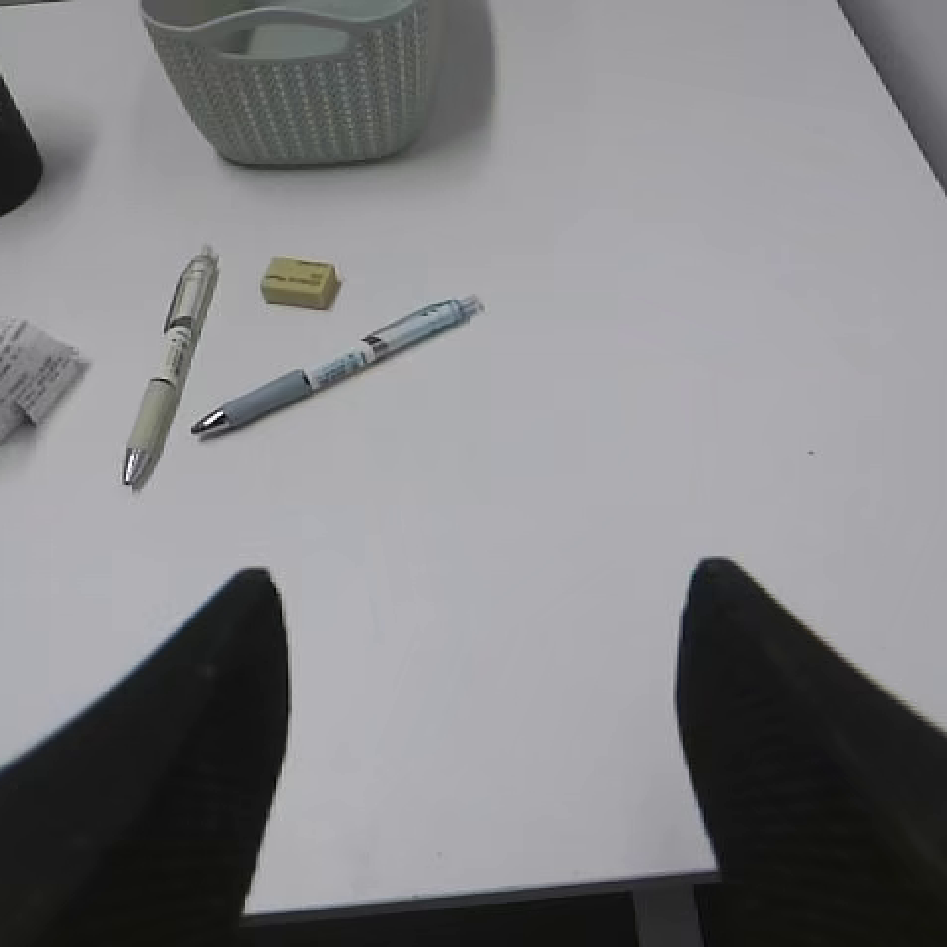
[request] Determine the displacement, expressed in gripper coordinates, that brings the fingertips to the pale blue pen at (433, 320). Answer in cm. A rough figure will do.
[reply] left 2 cm, down 6 cm, forward 33 cm
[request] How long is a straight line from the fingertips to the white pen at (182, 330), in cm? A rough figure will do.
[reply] around 37 cm
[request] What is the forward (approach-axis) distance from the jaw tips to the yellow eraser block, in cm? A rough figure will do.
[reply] around 35 cm
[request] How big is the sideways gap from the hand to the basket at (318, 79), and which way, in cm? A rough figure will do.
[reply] left 7 cm
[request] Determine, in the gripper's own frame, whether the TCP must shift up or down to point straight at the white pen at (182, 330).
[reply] down
